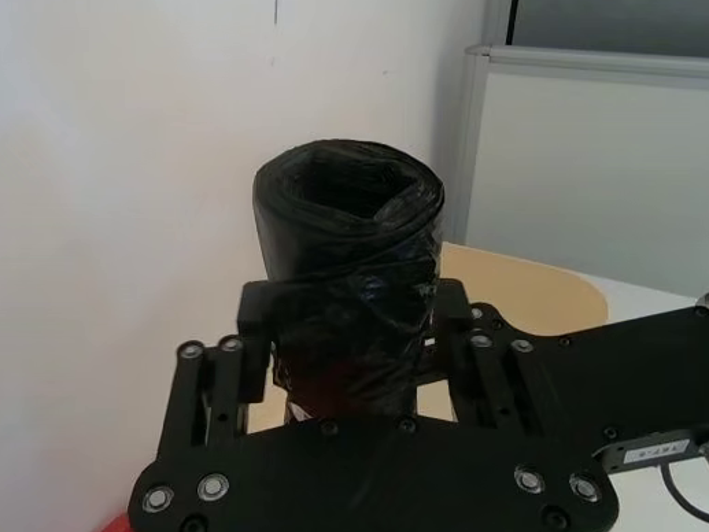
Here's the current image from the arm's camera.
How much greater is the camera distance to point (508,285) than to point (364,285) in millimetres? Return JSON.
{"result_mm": 411}
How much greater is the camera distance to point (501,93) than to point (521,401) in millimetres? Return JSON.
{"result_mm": 657}
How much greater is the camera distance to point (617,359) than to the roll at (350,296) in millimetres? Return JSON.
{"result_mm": 27}
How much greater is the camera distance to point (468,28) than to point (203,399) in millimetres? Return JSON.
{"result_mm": 701}
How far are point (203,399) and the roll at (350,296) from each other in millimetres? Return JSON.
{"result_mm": 53}
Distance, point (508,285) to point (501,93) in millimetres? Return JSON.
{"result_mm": 386}
